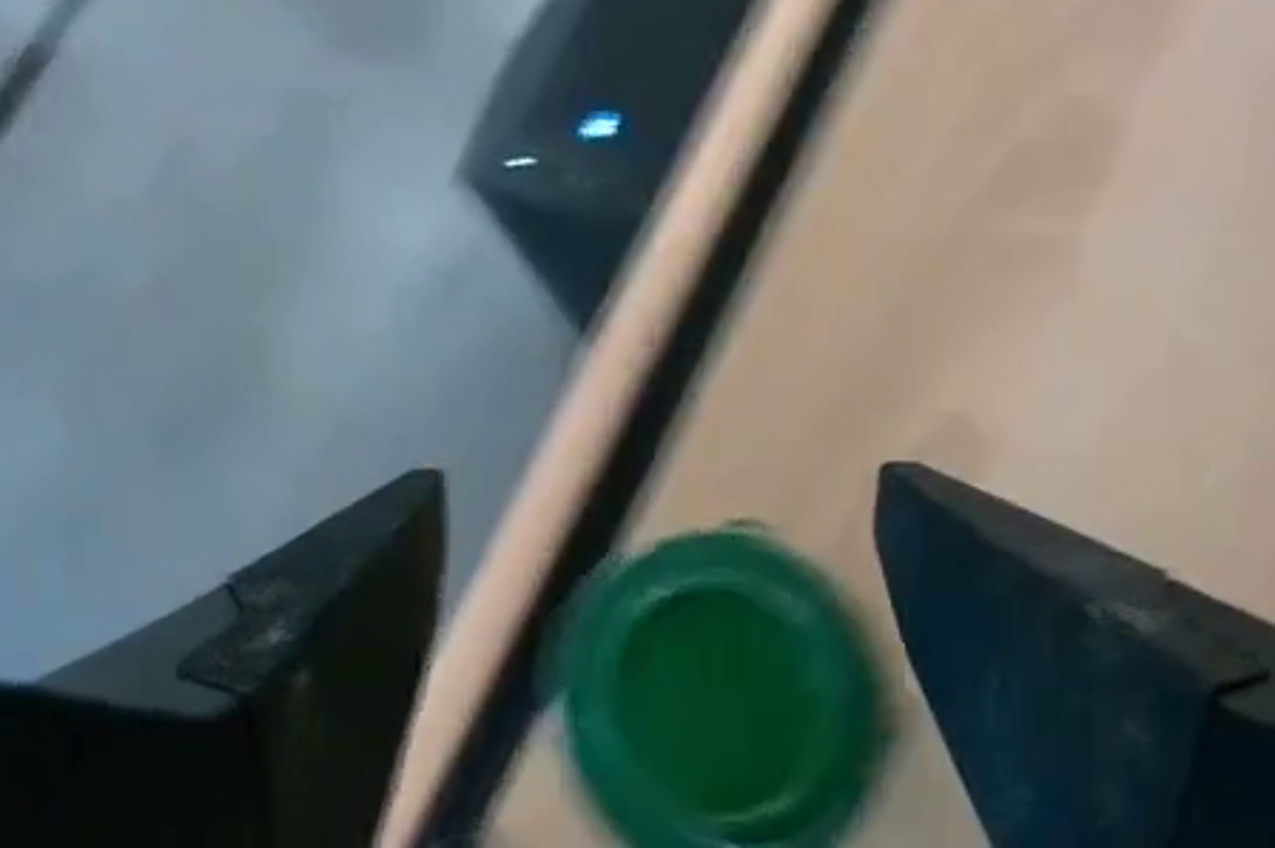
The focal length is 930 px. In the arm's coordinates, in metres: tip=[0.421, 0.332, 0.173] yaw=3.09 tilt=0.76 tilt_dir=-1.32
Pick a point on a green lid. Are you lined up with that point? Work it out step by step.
Green lid: pixel (721, 681)
Where the gripper would land if lowered straight down: (684, 533)
Error right in the image ≈ 0.004 m
Error up in the image ≈ -0.020 m
Image right, in the arm's axes = (cos(yaw), sin(yaw)) = (cos(3.09), sin(3.09)) = (-0.999, 0.052)
Image up, in the arm's axes = (-sin(yaw), cos(yaw)) = (-0.052, -0.999)
Move = error right · image right + error up · image up = 0.004 · (-0.999, 0.052) + (-0.020) · (-0.052, -0.999) = (-0.003, 0.020) m
New position = tip + move = (0.421, 0.332) + (-0.003, 0.020) = (0.418, 0.352) m
Distance to move = √((-0.003)² + 0.020²) = 0.02022 m
Lined up (within 0.02 m)? 0.02022 ≥ 0.02, so no
